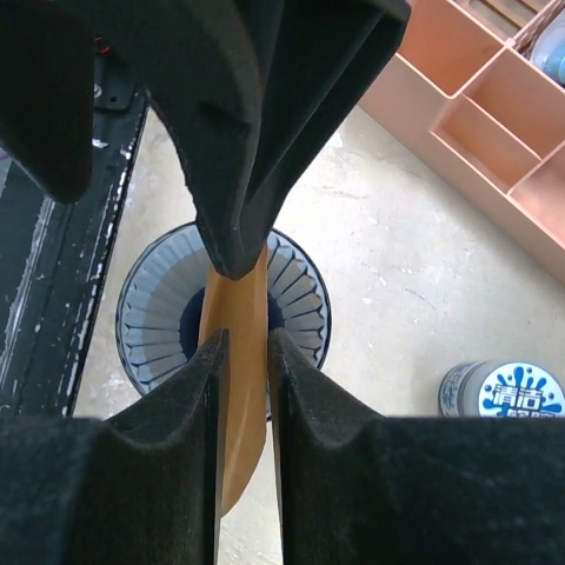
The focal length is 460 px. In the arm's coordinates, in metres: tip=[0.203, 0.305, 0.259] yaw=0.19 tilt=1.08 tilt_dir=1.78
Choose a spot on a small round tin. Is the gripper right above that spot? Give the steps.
Small round tin: pixel (489, 389)
Spot straight below the gripper: (249, 339)
Gap right in the image ≈ 0.155 m
Gap up in the image ≈ -0.023 m
Image right, in the arm's axes = (cos(yaw), sin(yaw)) = (cos(0.19), sin(0.19)) = (0.982, 0.189)
Image up, in the arm's axes = (-sin(yaw), cos(yaw)) = (-0.189, 0.982)
Move = gap right · image right + gap up · image up = 0.155 · (0.982, 0.189) + (-0.023) · (-0.189, 0.982) = (0.157, 0.007) m
Target = tip + move = (0.203, 0.305) + (0.157, 0.007) = (0.360, 0.312) m
Length of the move = √(0.157² + 0.007²) = 0.157 m
Lined up (within 0.02 m)? 0.157 ≥ 0.02, so no
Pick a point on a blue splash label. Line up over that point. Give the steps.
Blue splash label: pixel (518, 391)
Spot straight below the gripper: (249, 339)
Gap right in the image ≈ 0.176 m
Gap up in the image ≈ -0.025 m
Image right, in the arm's axes = (cos(yaw), sin(yaw)) = (cos(0.19), sin(0.19)) = (0.982, 0.189)
Image up, in the arm's axes = (-sin(yaw), cos(yaw)) = (-0.189, 0.982)
Move = gap right · image right + gap up · image up = 0.176 · (0.982, 0.189) + (-0.025) · (-0.189, 0.982) = (0.178, 0.009) m
Target = tip + move = (0.203, 0.305) + (0.178, 0.009) = (0.381, 0.314) m
Length of the move = √(0.178² + 0.009²) = 0.178 m
Lined up before moving (within 0.02 m)? 0.178 ≥ 0.02, so no
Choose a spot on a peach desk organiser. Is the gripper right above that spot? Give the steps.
Peach desk organiser: pixel (533, 155)
Spot straight below the gripper: (249, 339)
Gap right in the image ≈ 0.210 m
Gap up in the image ≈ 0.152 m
Image right, in the arm's axes = (cos(yaw), sin(yaw)) = (cos(0.19), sin(0.19)) = (0.982, 0.189)
Image up, in the arm's axes = (-sin(yaw), cos(yaw)) = (-0.189, 0.982)
Move = gap right · image right + gap up · image up = 0.210 · (0.982, 0.189) + 0.152 · (-0.189, 0.982) = (0.177, 0.189) m
Target = tip + move = (0.203, 0.305) + (0.177, 0.189) = (0.380, 0.494) m
Length of the move = √(0.177² + 0.189²) = 0.259 m
Lined up (within 0.02 m)? 0.259 ≥ 0.02, so no
